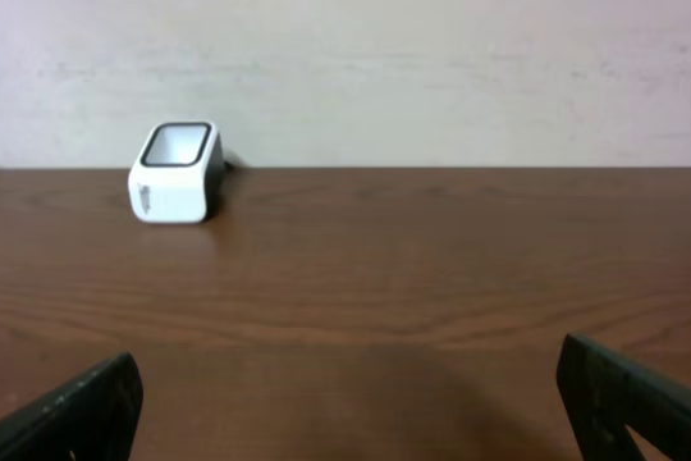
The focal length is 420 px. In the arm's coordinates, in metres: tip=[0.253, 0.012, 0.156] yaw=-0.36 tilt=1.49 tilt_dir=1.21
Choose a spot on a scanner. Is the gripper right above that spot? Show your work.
Scanner: pixel (175, 156)
Spot straight below the gripper: below the picture
Gap right in the picture ~ -0.189 m
Gap up in the picture ~ 0.386 m
Picture right, in the arm's axes = (cos(yaw), sin(yaw)) = (cos(-0.36), sin(-0.36)) = (0.936, -0.352)
Picture up, in the arm's axes = (-sin(yaw), cos(yaw)) = (0.352, 0.936)
Move = gap right * picture right + gap up * picture up = -0.189 * (0.936, -0.352) + 0.386 * (0.352, 0.936) = (-0.041, 0.428) m
Target = tip + move = (0.253, 0.012) + (-0.041, 0.428) = (0.212, 0.440) m
Length of the move = sqrt((-0.041)**2 + 0.428**2) = 0.430 m
Lined up (within 0.02 m)? 0.430 >= 0.02, so no
